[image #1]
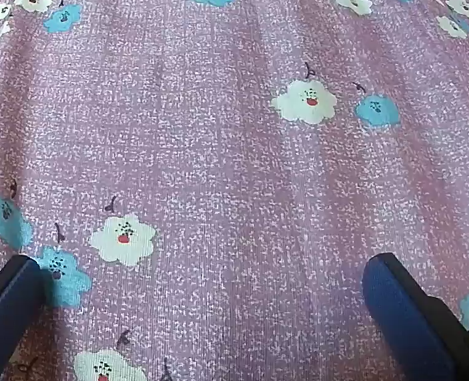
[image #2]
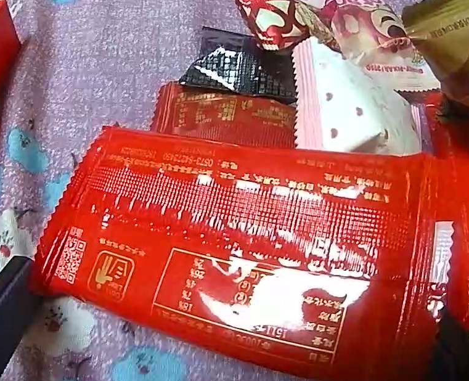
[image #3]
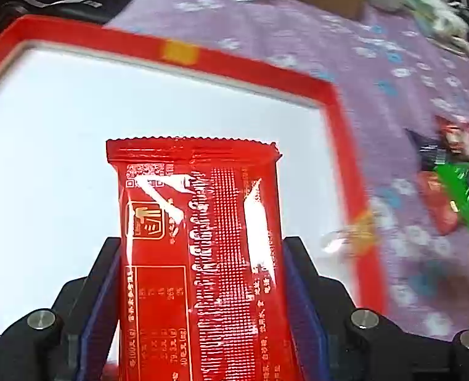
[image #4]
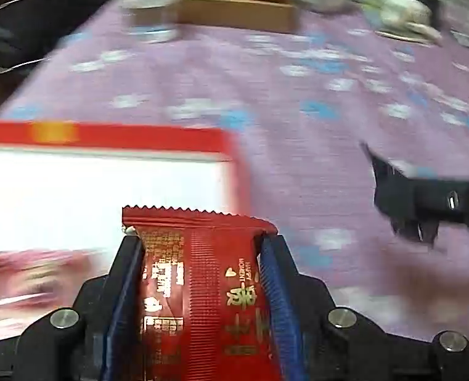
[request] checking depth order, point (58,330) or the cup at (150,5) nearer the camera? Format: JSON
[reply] {"estimate": "point (58,330)"}
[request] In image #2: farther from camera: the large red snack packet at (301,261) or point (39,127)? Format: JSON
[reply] {"estimate": "point (39,127)"}
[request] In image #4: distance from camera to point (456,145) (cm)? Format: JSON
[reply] {"estimate_cm": 31.0}
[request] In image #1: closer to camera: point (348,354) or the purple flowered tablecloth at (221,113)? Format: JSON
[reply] {"estimate": "point (348,354)"}
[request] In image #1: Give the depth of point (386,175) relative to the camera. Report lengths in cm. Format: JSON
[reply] {"estimate_cm": 13.5}
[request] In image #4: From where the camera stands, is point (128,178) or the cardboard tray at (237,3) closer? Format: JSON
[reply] {"estimate": "point (128,178)"}
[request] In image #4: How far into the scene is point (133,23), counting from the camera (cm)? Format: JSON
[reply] {"estimate_cm": 39.1}
